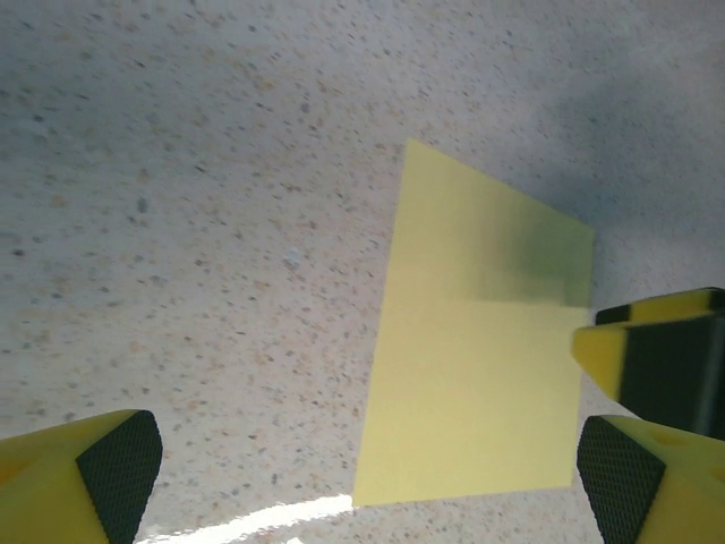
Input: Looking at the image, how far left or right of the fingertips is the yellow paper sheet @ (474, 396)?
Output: 62 mm to the right
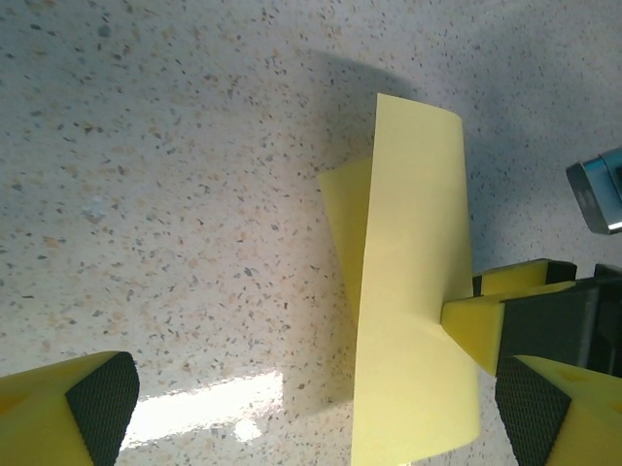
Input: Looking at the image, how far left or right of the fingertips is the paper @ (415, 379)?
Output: 54 mm to the right
